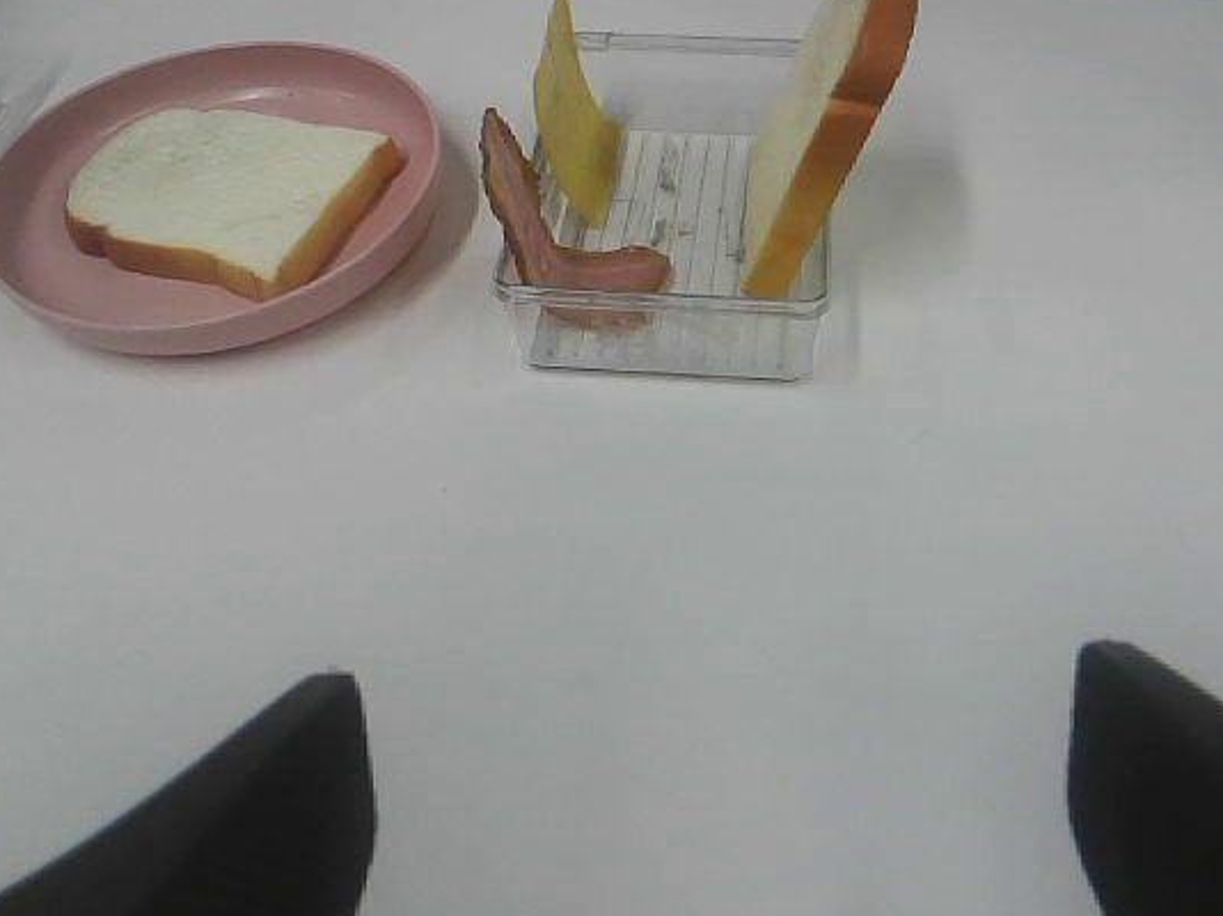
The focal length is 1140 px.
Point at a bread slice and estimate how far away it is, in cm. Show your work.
Pixel: (241, 200)
Opposite edges: (75, 176), (353, 221)
Size in the image = √((353 - 75)² + (221 - 176)²) = 282 px
Physical size ≈ 12.8 cm
Distance = focal length · physical size / size in the image = 1140 · 12.8 / 282 = 51.7 cm
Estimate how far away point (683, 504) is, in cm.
43.7
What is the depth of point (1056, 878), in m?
0.34
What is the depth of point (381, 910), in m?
0.34
